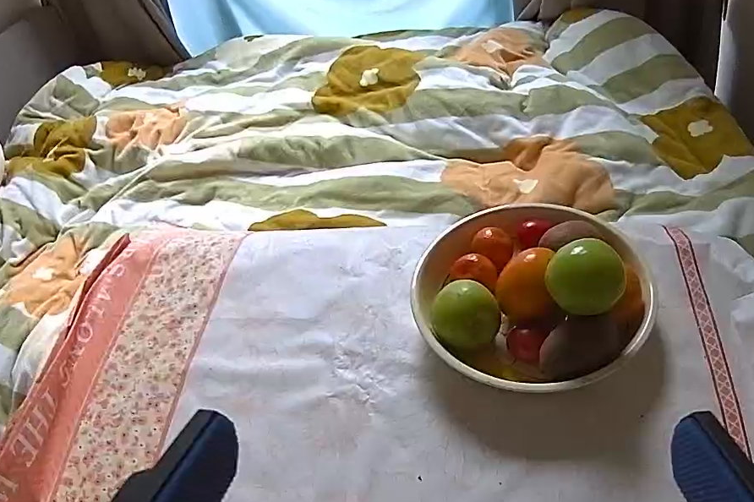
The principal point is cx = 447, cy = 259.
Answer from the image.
**Question:** Assuming the axes x right, y up, z backward, what is the location of the green apple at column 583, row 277 in metres relative to the camera?
**Answer:** (0.091, -0.006, -0.350)

